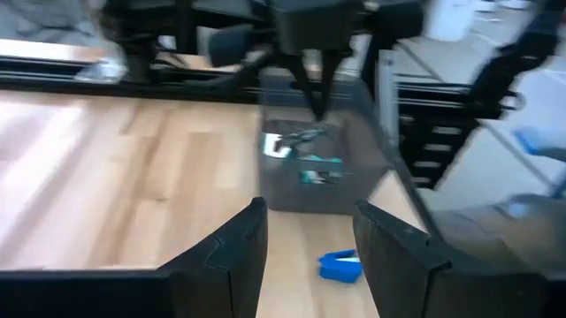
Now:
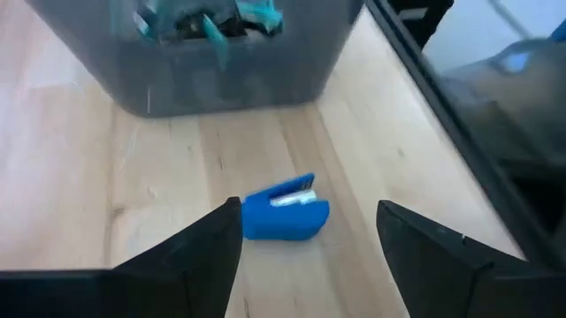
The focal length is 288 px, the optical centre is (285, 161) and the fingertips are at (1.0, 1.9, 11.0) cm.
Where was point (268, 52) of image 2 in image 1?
[334, 189]
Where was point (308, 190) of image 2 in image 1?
[354, 257]
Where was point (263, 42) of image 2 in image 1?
[333, 185]
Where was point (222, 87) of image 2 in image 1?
[312, 201]
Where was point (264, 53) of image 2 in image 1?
[332, 189]
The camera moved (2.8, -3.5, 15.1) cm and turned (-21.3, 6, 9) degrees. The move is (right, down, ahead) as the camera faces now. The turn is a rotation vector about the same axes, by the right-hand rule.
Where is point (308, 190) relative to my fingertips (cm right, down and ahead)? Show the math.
In image 1: (354, 257)
Lens distortion: small
Corrected for the turn = (354, 257) rotated by (21.3, -6, -9) degrees = (325, 137)
Disparity in y = 137 - 190 = -53 px
Pixels from centre = 137 - 161 = -24 px
Depth = (focal length * move down - pixels from centre * move ahead) / disparity = (288 * (-3.5) - (-24) * 15.1) / (-53) = (-1008 - (-362.4)) / (-53) = -645.6 / (-53) = 12.2 cm
Right of the camera = (x - centre x) * depth / focal length = (308 - 285) * 12.2 / 288 = 1.0 cm
Down from the camera = (y - centre y) * depth / focal length = (190 - 161) * 12.2 / 288 = 1.2 cm
From the fingertips = (right, down, depth) - fingertips = (1.0, 1.2, 12.2) - (1.0, 1.9, 11.0) = (0.0, -0.7, 1.2) cm
Would closing now pinch that exact spot? maybe
